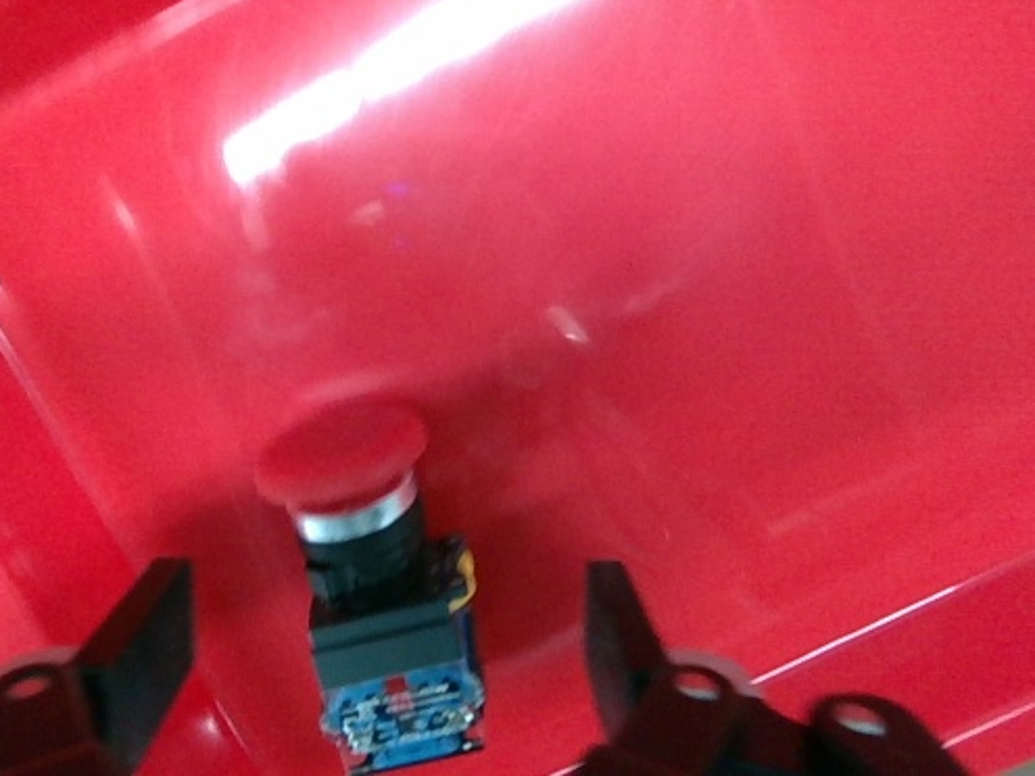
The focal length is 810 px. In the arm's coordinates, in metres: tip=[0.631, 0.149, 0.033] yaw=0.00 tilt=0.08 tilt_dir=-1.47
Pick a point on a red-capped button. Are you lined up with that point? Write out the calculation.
Red-capped button: at (362, 576)
Spot straight below the gripper: (390, 579)
Offset right in the picture ≈ -0.006 m
Offset up in the picture ≈ 0.001 m
Picture right, in the arm's axes = (cos(yaw), sin(yaw)) = (cos(0.00), sin(0.00)) = (1.000, 0.000)
Picture up, in the arm's axes = (-sin(yaw), cos(yaw)) = (0.000, 1.000)
Move = offset right × picture right + offset up × picture up = -0.006 × (1.000, 0.000) + 0.001 × (0.000, 1.000) = (-0.006, 0.001) m
New position = tip + move = (0.631, 0.149) + (-0.006, 0.001) = (0.625, 0.150) m
Length of the move = √((-0.006)² + 0.001²) = 0.006 m
Lined up (within 0.02 m)? 0.006 < 0.02, so yes
